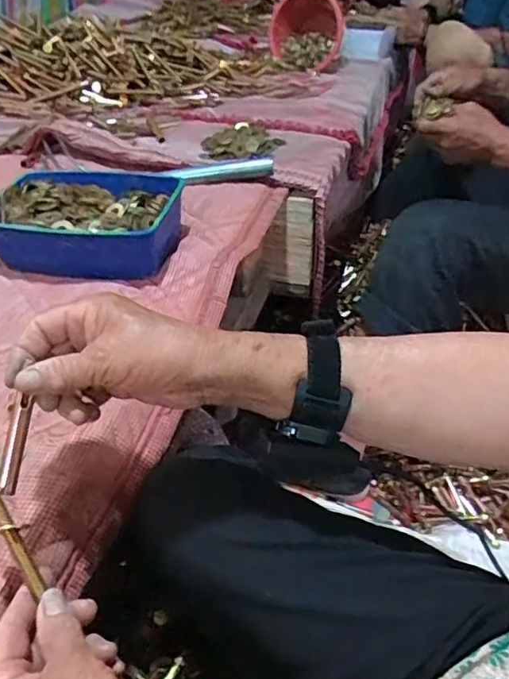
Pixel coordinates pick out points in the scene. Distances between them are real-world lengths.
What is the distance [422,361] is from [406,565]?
153 mm

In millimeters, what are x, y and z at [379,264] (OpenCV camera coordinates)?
(177, -105, 799)

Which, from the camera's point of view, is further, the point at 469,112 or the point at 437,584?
the point at 469,112

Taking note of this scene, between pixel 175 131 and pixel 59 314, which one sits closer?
pixel 59 314

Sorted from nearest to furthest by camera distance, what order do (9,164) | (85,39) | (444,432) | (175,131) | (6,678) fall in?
(6,678) < (444,432) < (9,164) < (175,131) < (85,39)

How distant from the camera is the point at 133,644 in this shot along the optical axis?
53.9 cm

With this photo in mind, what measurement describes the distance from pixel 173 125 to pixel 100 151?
202 mm

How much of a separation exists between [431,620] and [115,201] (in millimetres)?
555

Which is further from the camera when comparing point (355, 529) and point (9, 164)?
point (9, 164)

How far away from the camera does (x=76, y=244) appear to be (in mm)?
603

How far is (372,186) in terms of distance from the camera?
1.498m

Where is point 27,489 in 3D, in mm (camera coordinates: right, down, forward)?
(-166, 110, 418)

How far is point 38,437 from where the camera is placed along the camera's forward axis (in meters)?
0.454

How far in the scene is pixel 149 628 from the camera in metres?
0.540

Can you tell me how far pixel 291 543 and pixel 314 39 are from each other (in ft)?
4.252

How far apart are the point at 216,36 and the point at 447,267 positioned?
1.130 meters

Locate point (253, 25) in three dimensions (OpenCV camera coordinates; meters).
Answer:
(-0.001, -0.928, 1.724)

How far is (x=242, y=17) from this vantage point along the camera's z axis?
68.71 inches

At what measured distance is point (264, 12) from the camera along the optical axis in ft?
5.796

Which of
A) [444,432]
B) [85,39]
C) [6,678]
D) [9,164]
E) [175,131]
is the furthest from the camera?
[85,39]

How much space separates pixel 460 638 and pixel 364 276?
35.49 inches

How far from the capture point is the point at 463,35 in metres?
1.515

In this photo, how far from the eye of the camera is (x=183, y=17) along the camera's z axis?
1628 millimetres
